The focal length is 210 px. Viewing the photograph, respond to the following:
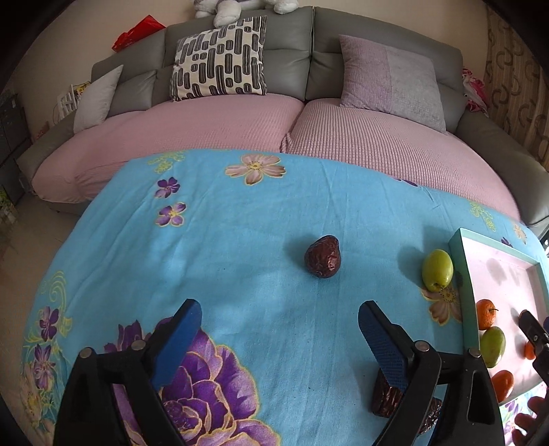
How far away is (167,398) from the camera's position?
11.9 cm

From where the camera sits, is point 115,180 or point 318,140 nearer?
point 115,180

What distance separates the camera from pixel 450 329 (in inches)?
6.05

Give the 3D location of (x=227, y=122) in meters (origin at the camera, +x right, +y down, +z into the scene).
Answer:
(-0.123, -0.287, 0.439)

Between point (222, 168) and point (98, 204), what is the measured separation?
0.225 metres

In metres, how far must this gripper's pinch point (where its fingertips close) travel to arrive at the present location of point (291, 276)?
0.068

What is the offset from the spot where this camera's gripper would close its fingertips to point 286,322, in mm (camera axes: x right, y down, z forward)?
(7, 33, 39)

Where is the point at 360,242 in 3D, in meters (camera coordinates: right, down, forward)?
(0.092, 0.000, 0.223)

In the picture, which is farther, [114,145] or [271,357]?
[114,145]

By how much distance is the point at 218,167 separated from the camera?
30.1cm

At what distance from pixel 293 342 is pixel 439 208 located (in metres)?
0.300

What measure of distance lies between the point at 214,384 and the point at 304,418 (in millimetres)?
75

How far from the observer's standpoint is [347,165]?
0.313 m

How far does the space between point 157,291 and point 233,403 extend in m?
0.126

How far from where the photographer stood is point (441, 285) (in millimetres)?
168

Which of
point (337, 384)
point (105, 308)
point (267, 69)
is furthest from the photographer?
point (267, 69)

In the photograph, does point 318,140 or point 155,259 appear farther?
point 318,140

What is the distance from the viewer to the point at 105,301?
0.533 feet

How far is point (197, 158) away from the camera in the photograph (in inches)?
12.43

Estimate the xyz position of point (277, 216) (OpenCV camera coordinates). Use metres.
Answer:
(-0.001, -0.029, 0.242)

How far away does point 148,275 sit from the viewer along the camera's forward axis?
0.188 meters

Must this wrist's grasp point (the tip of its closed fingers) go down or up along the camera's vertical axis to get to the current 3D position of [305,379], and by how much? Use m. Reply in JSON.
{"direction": "down", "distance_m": 0.072}

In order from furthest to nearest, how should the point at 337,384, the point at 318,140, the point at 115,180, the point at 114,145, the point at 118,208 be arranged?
the point at 114,145 → the point at 318,140 → the point at 115,180 → the point at 118,208 → the point at 337,384

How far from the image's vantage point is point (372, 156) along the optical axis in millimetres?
357

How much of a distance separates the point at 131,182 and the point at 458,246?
49.6 centimetres

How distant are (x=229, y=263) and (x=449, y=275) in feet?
0.765

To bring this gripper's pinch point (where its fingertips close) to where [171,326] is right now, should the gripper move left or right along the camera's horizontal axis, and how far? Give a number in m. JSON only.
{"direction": "left", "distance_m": 0.048}
